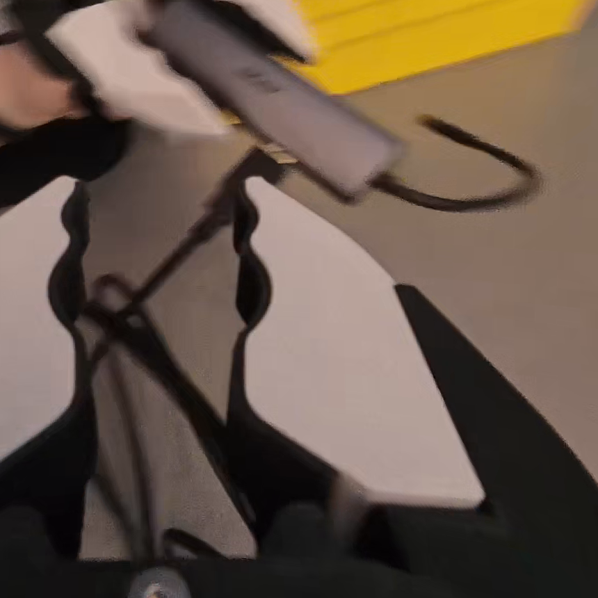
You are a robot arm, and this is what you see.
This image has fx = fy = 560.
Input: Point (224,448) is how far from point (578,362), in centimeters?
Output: 17
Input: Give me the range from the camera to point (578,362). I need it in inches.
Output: 12
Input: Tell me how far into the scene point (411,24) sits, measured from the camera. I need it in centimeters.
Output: 37
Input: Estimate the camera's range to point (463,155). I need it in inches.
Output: 15
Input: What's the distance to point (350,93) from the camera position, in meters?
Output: 0.42
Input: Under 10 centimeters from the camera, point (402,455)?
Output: Yes
